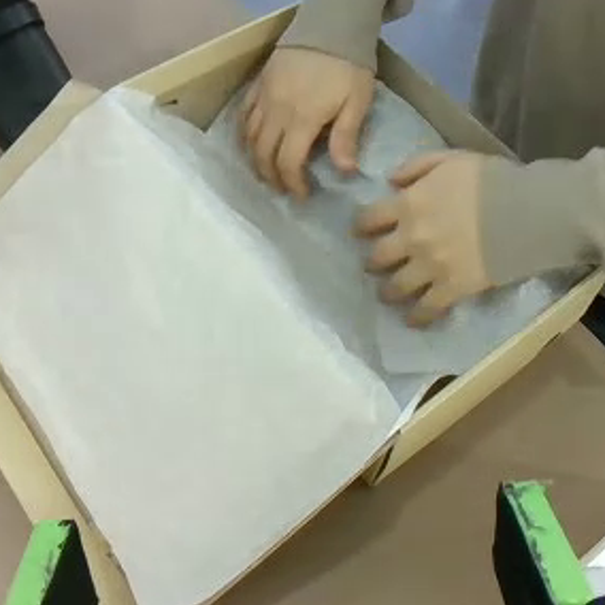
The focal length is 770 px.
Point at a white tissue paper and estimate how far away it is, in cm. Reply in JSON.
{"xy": [207, 363], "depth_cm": 47.3}
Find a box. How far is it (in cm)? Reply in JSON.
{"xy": [194, 82], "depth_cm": 59.7}
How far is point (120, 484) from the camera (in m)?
0.490
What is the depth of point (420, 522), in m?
0.513
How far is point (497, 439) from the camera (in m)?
0.549
